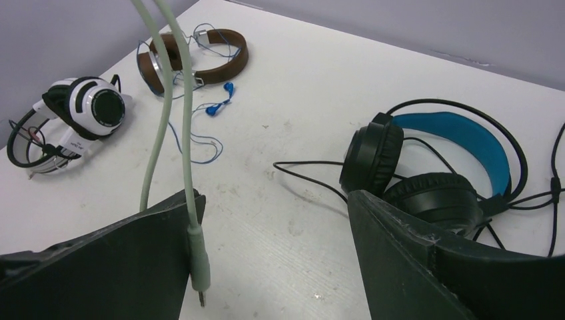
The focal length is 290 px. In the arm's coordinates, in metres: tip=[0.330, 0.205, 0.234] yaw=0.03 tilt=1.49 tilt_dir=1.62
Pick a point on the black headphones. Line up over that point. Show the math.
Black headphones: at (434, 196)
Where the gripper would land: (313, 289)
Error right in the image: about 0.127 m
Error up in the image: about 0.057 m
Image right, in the arm's axes = (cos(yaw), sin(yaw)) = (cos(0.03), sin(0.03)) = (1.000, 0.030)
Image up, in the arm's axes = (-sin(yaw), cos(yaw)) = (-0.030, 1.000)
Move = error right * image right + error up * image up = 0.127 * (1.000, 0.030) + 0.057 * (-0.030, 1.000) = (0.125, 0.061) m
Target = tip + move = (0.330, 0.205) + (0.125, 0.061) = (0.455, 0.266) m
Length of the move = sqrt(0.125^2 + 0.061^2) = 0.139 m
Lined up before moving (within 0.02 m)? 0.139 >= 0.02, so no
